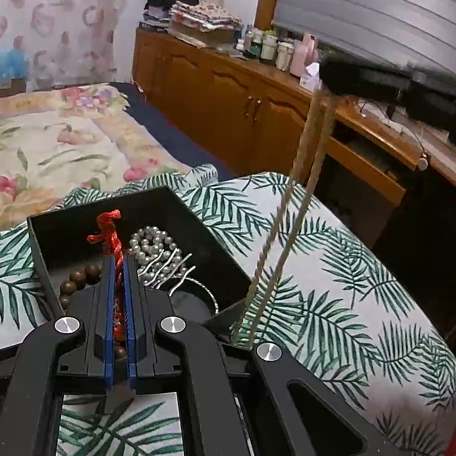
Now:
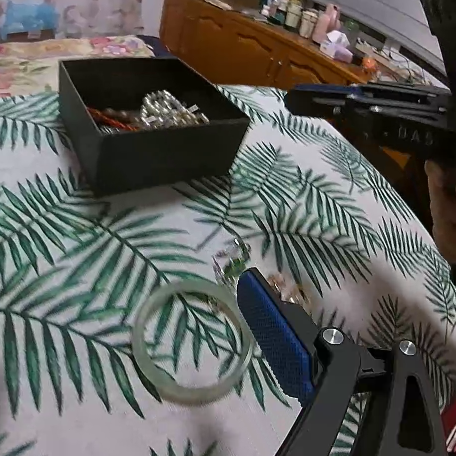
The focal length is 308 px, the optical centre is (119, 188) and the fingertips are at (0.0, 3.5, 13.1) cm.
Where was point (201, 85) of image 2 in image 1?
[199, 231]
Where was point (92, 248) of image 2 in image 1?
[93, 451]
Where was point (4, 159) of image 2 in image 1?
out of view
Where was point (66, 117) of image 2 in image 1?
[41, 273]
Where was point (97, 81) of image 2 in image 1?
[71, 226]
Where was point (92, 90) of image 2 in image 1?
[66, 240]
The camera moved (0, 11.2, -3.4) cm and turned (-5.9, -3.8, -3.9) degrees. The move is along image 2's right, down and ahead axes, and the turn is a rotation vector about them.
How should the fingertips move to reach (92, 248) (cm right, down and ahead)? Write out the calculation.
Same point in image 1: (93, 451)
Lens distortion: too large to triangulate
Estimated depth ≈ 19.3 cm
Right of the camera = (x - centre x) * depth / focal length = (92 - 119) * 19.3 / 308 = -1.7 cm
Down from the camera = (y - centre y) * depth / focal length = (248 - 188) * 19.3 / 308 = 3.8 cm
Offset = (right, down, depth) - fingertips = (-1.7, 3.8, 19.3) - (0.0, 3.5, 13.1) = (-1.7, 0.3, 6.2) cm
Would closing now pinch that exact spot? no
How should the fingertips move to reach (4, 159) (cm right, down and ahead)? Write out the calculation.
Same point in image 1: out of view, so can't triangulate
Estimated depth ≈ 24.4 cm
Right of the camera ≈ -9.6 cm
Down from the camera ≈ -2.4 cm
Offset = (right, down, depth) - fingertips = (-9.6, -2.4, 24.4) - (0.0, 3.5, 13.1) = (-9.6, -5.9, 11.3) cm
Would closing now pinch that exact spot? no
